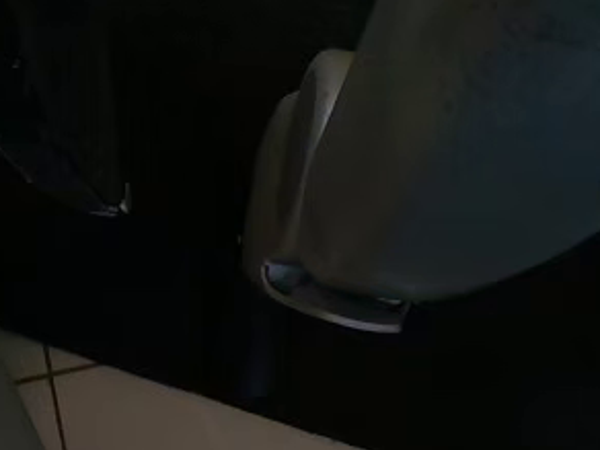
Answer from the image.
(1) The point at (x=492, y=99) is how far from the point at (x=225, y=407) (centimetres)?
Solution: About 51 cm.
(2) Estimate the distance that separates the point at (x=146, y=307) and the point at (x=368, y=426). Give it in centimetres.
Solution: About 19 cm.
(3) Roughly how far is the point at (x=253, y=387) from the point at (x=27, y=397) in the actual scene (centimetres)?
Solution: About 17 cm.
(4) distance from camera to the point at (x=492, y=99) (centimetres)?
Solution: About 14 cm.
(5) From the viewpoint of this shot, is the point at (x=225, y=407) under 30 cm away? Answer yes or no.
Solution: No.
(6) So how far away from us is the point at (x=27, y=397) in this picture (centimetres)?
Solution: About 60 cm.
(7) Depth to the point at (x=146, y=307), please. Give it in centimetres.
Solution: About 62 cm.
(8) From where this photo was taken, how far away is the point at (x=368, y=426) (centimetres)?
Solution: About 62 cm.
